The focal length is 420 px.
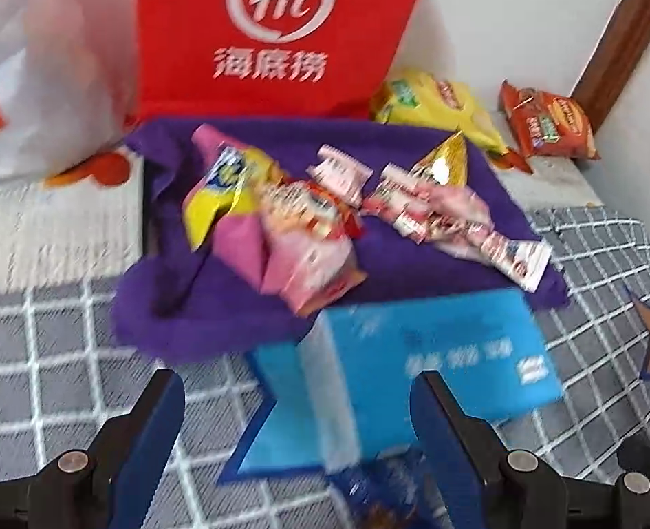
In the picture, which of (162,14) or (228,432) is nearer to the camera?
(228,432)

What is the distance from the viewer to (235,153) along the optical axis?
26.8cm

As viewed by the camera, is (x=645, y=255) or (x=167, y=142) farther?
(x=645, y=255)

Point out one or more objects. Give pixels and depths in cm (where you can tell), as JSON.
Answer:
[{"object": "yellow chip bag", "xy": [432, 100], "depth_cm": 45.2}, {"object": "blue tissue pack", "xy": [408, 369]}, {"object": "orange chip bag", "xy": [549, 121], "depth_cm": 53.2}, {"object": "purple cloth", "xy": [195, 314]}, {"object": "small blue packet", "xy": [391, 500], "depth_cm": 21.5}]

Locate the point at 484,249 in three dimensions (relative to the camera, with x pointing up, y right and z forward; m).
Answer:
(0.013, 0.133, 0.333)

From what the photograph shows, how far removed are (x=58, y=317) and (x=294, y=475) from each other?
0.596 feet

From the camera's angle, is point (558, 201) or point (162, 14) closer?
point (162, 14)

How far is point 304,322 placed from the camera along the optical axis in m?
0.25

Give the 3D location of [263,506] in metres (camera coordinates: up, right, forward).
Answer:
(-0.138, -0.033, 0.211)

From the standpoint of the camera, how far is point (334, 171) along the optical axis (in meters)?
0.36

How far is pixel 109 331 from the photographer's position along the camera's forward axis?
0.799 feet

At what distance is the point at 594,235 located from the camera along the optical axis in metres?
0.46

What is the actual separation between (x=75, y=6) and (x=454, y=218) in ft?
1.21

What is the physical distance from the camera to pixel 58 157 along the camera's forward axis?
301mm

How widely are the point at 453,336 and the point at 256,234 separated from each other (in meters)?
0.14

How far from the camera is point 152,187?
299 mm

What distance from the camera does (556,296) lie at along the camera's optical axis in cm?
35.0

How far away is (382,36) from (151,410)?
0.35 metres
